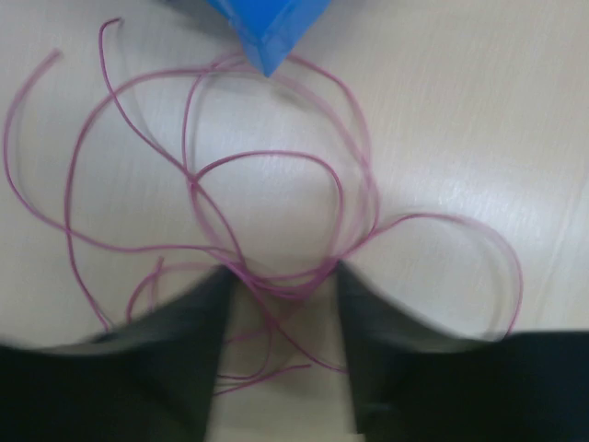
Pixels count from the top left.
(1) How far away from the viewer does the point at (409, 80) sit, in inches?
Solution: I'd estimate 5.6 inches.
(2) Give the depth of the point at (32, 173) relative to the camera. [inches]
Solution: 5.9 inches.
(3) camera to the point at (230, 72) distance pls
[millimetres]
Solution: 145 millimetres.
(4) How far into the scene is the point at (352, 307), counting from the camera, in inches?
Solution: That's 3.9 inches.
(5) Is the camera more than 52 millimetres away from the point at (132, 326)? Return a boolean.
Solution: True
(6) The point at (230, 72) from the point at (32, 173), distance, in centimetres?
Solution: Around 9.2 centimetres.
